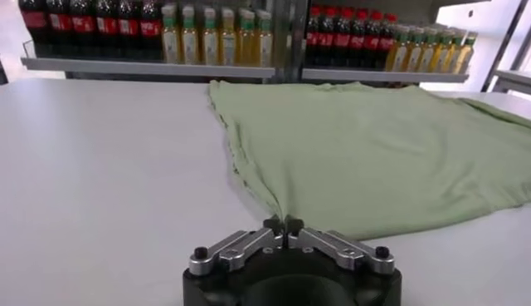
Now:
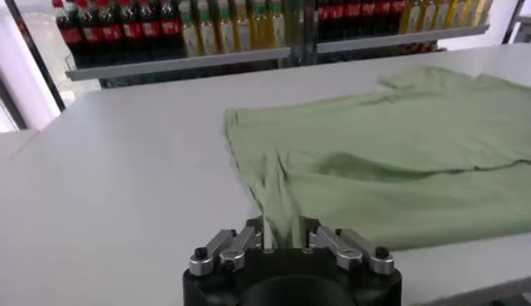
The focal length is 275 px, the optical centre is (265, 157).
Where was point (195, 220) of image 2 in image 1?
[89, 269]
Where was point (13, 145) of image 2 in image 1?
out of view
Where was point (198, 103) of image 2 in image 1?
[154, 109]
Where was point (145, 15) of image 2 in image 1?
[123, 11]
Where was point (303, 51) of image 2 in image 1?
[288, 74]
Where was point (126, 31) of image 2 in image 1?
[99, 24]
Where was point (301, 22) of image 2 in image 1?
[288, 46]
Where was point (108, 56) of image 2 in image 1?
[75, 48]
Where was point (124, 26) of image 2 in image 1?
[98, 19]
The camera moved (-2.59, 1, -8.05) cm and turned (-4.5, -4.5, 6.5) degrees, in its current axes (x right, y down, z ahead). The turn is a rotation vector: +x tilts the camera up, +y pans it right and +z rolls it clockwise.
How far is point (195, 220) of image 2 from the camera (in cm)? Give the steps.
Same point in image 1: (89, 269)
Lens distortion: small
Without the rotation = (89, 269) rotated by (4.5, 4.5, -6.5) degrees = (134, 257)
Disparity in x = 134 - 195 = -61 px
Pixels from centre = 134 - 265 = -131 px
Depth = (focal length * move right - pixels from centre * move ahead) / disparity = (275 * (-2.59) - (-131) * (-8.05)) / (-61) = (-712.25 - 1054.55) / (-61) = -1766.8 / (-61) = 29.0 cm
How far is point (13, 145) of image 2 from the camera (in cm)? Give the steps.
Same point in image 1: out of view, so can't triangulate
Depth by eye ≈ 43.4 cm
